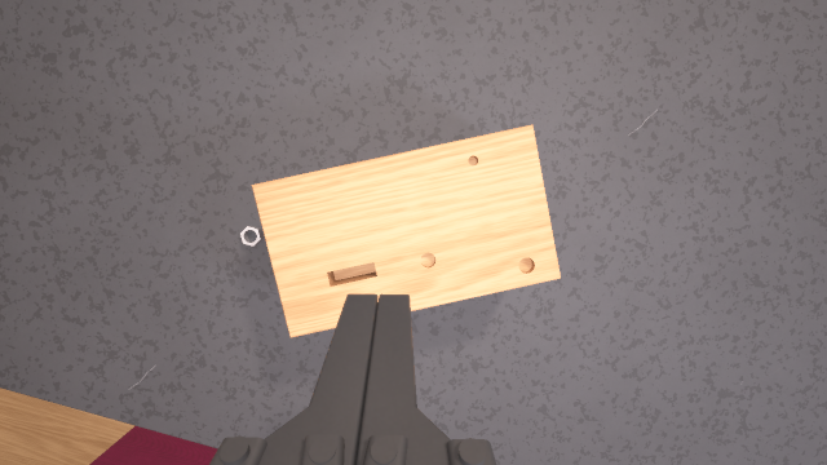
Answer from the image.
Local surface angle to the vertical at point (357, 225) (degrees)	90 deg
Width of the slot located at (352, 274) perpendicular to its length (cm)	0.6 centimetres
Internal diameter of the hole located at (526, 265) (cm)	0.7 centimetres
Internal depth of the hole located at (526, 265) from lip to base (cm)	0.3 centimetres
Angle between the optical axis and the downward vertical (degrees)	5 deg
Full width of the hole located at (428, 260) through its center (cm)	0.6 centimetres
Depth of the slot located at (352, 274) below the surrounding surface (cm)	1.2 centimetres
